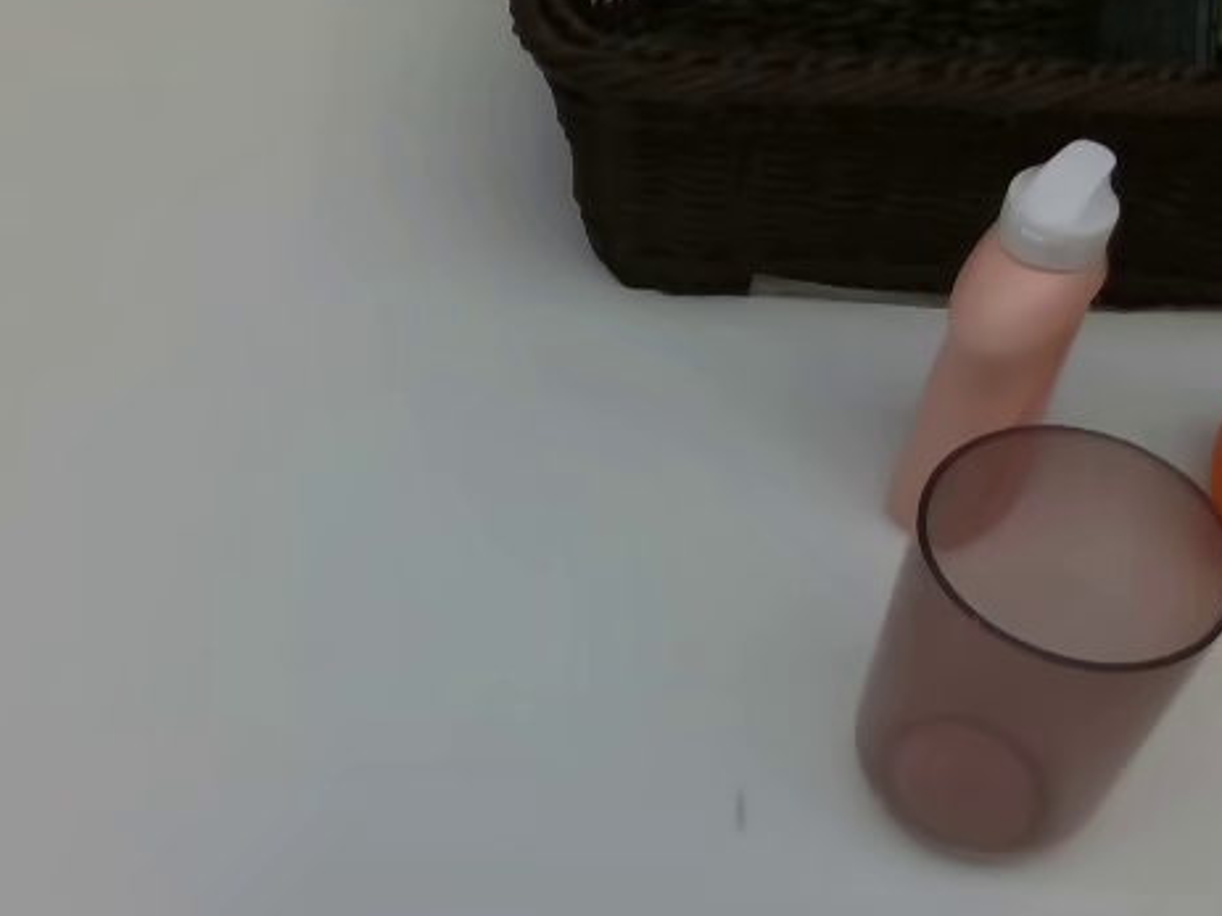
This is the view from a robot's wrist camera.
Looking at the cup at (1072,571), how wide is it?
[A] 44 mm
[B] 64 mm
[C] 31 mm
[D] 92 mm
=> B
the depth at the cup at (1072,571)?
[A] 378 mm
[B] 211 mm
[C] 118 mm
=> A
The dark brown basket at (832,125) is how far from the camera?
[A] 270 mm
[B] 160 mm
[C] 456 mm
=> C
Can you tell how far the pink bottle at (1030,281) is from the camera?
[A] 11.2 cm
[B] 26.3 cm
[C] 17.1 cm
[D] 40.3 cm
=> D
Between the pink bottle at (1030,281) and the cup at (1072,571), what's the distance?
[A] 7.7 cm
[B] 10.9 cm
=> A
